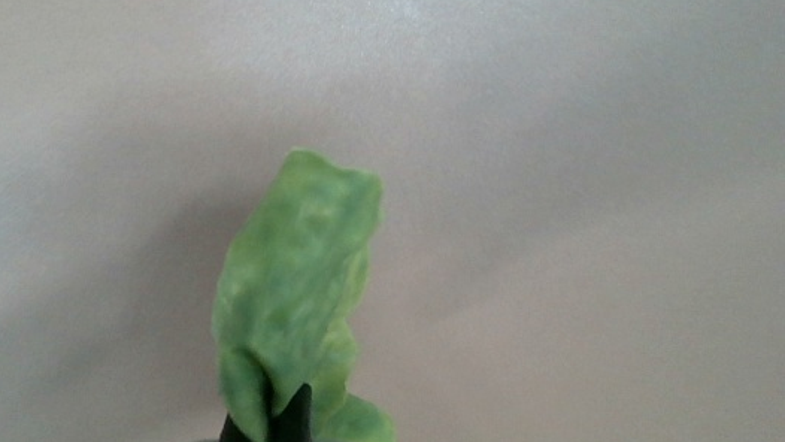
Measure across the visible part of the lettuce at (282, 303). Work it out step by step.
Physical size ≈ 4.0 cm
Endpoints: (214, 307), (359, 300)
Apparent size = √((359 − 214)² + (307 − 300)²) = 145 px
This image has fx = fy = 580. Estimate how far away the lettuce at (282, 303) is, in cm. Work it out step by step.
Depth = focal length × physical size ÷ apparent size = 580 × 4.0 ÷ 145 = 16.0 cm
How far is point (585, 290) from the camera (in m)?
0.267
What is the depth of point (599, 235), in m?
0.262
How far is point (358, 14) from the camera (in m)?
0.238
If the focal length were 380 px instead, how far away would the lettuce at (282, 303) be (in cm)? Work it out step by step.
Depth = focal length × physical size ÷ apparent size = 380 × 4.0 ÷ 145 = 10.5 cm
